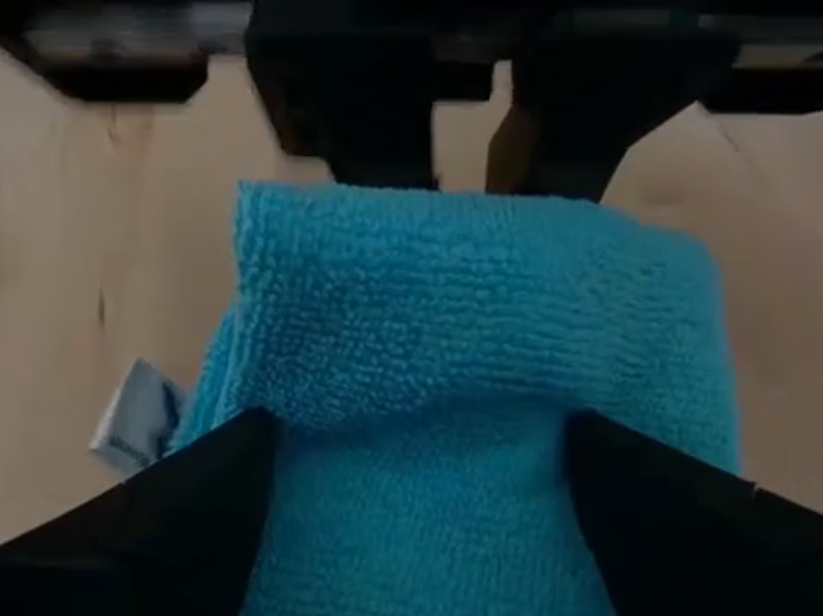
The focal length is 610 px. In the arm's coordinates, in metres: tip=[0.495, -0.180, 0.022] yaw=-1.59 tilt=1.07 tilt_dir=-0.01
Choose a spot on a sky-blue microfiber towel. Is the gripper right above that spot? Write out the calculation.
Sky-blue microfiber towel: at (447, 317)
Going straight down, the gripper lands at: (430, 445)
Gap right in the image ~ 0.002 m
Gap up in the image ~ 0.008 m
Image right, in the arm's axes = (cos(yaw), sin(yaw)) = (cos(-1.59), sin(-1.59)) = (-0.019, -1.000)
Image up, in the arm's axes = (-sin(yaw), cos(yaw)) = (1.000, -0.019)
Move = gap right * image right + gap up * image up = 0.002 * (-0.019, -1.000) + 0.008 * (1.000, -0.019) = (0.008, -0.002) m
Goal = tip + move = (0.495, -0.180) + (0.008, -0.002) = (0.503, -0.182) m
Distance to move = sqrt(0.008**2 + (-0.002)**2) = 0.008 m
Lined up (within 0.02 m)? 0.008 < 0.02, so yes
